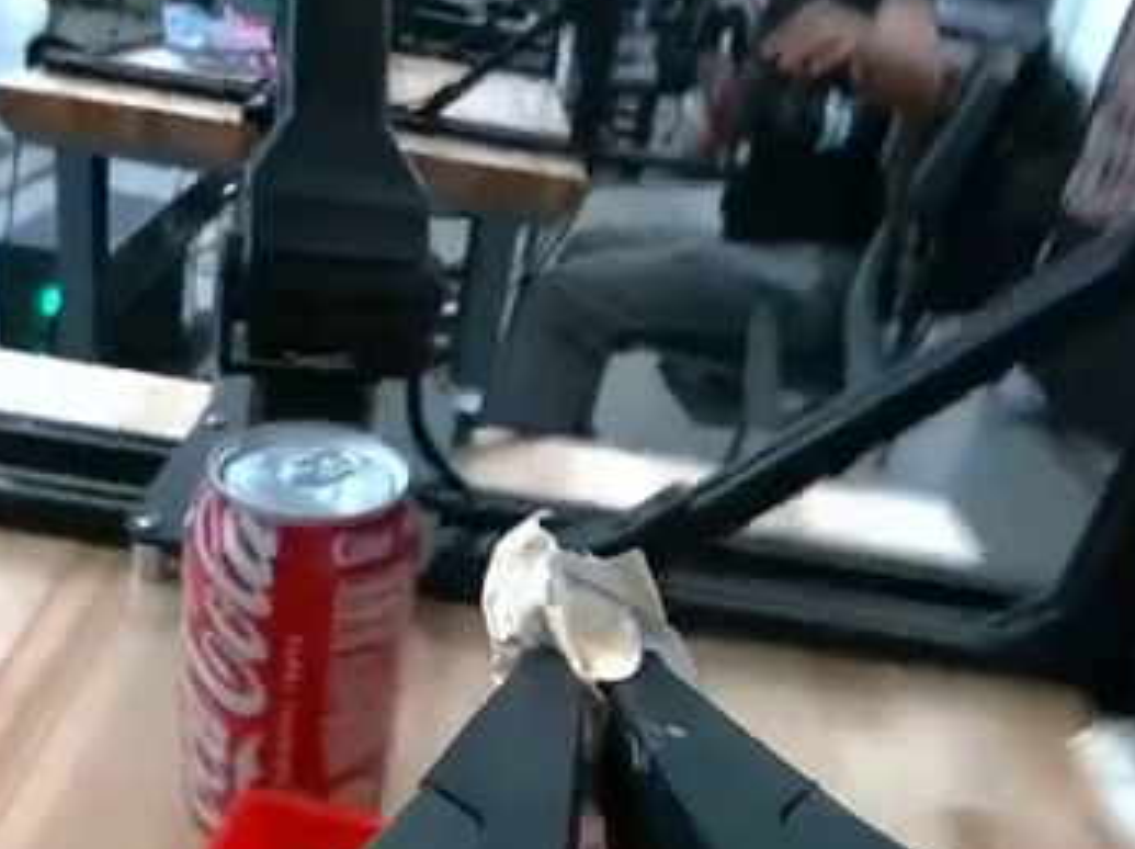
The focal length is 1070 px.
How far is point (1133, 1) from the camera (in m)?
3.164
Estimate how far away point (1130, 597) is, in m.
0.451
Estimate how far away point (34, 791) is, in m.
0.337
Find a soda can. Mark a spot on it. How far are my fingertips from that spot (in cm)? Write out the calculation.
Where the fingertips would meet: at (592, 709), depth ≈ 11.0 cm
Soda can: at (301, 561), depth ≈ 27.1 cm
Ahead = object depth − fingertip depth = 27.1 − 11.0 = 16.1 cm
Right of the fingertips ≈ -5.9 cm
Down from the fingertips ≈ -0.9 cm
Total distance = √(ahead² + right² + down²) = √(16.1² + (-5.9)² + (-0.9)²) = 17.2 cm
